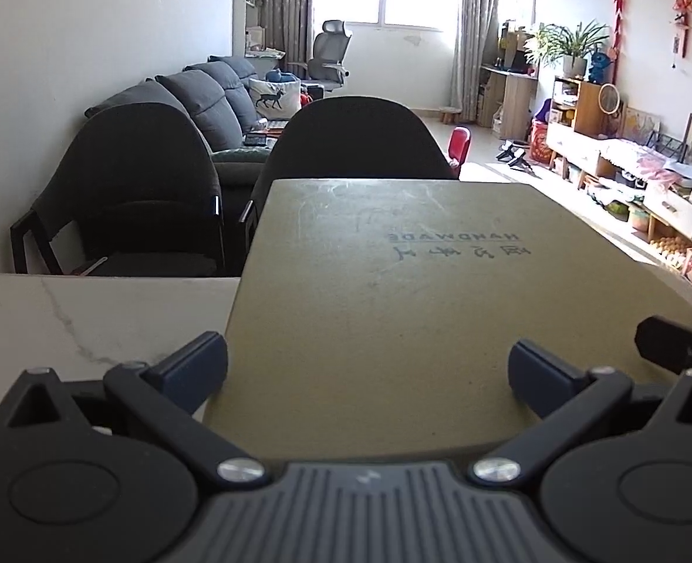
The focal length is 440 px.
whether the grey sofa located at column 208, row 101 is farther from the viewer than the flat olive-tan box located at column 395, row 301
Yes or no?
Yes
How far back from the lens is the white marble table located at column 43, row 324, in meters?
0.344
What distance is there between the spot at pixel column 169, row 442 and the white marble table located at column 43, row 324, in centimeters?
37.6
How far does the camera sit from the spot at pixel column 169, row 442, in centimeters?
7.0
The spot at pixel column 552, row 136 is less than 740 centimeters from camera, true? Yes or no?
Yes
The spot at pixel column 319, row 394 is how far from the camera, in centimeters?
13.6
